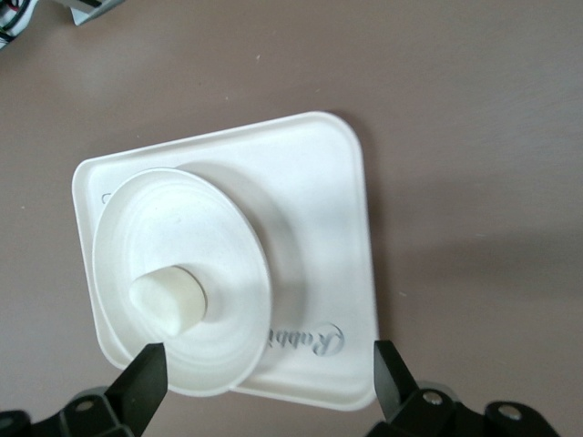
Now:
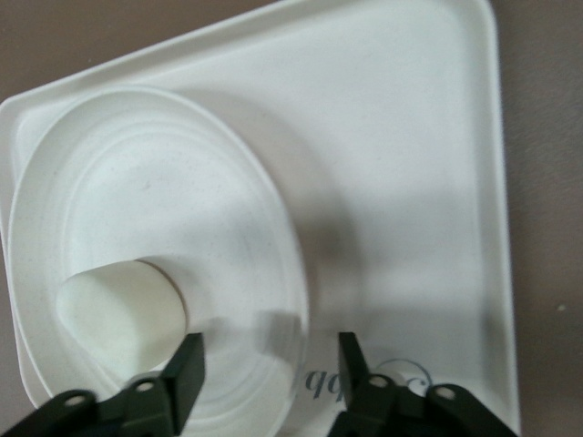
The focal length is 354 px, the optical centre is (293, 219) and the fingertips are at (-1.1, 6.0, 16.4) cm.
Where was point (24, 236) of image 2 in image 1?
[101, 250]
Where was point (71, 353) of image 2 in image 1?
[133, 324]
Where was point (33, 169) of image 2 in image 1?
[107, 210]
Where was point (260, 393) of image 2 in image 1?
[249, 344]
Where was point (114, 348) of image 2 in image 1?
[166, 318]
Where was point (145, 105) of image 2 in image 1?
[176, 173]
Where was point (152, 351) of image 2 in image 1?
[188, 319]
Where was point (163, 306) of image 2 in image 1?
[192, 294]
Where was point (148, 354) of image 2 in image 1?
[184, 322]
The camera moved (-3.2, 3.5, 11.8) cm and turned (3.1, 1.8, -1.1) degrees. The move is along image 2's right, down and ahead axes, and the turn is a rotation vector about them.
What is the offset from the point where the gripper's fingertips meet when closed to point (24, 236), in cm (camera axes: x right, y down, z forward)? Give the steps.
Same point in image 1: (101, 250)
Lens distortion: small
Without the rotation = (101, 250) rotated by (-3.1, -1.8, 1.1) degrees = (84, 266)
Shift in x = 84 - 24 = 60 px
Pixels from centre = 84 - 293 = -209 px
Depth = (focal length * move right - pixels from centre * move ahead) / shift = (354 * (-3.2) - (-209) * 11.8) / 60 = (-1132.8 - (-2466.2)) / 60 = 1333.4 / 60 = 22.2 cm
Right of the camera: about -17.1 cm
Down from the camera: about 1.0 cm
From the fingertips = (right, down, depth) - fingertips = (-17.1, 1.0, 22.2) - (-1.1, 6.0, 16.4) = (-16.0, -5.0, 5.8) cm
Between the fingers? no
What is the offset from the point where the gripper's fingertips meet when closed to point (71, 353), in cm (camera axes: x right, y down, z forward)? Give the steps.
Same point in image 1: (133, 324)
Lens distortion: small
Without the rotation = (133, 324) rotated by (-3.1, -1.8, 1.1) degrees = (114, 344)
Shift in x = 114 - 71 = 43 px
Pixels from centre = 114 - 293 = -179 px
Depth = (focal length * move right - pixels from centre * move ahead) / shift = (354 * (-3.2) - (-179) * 11.8) / 43 = (-1132.8 - (-2112.2)) / 43 = 979.4 / 43 = 22.8 cm
Right of the camera: about -14.5 cm
Down from the camera: about 8.7 cm
From the fingertips = (right, down, depth) - fingertips = (-14.5, 8.7, 22.8) - (-1.1, 6.0, 16.4) = (-13.4, 2.7, 6.4) cm
Between the fingers? no
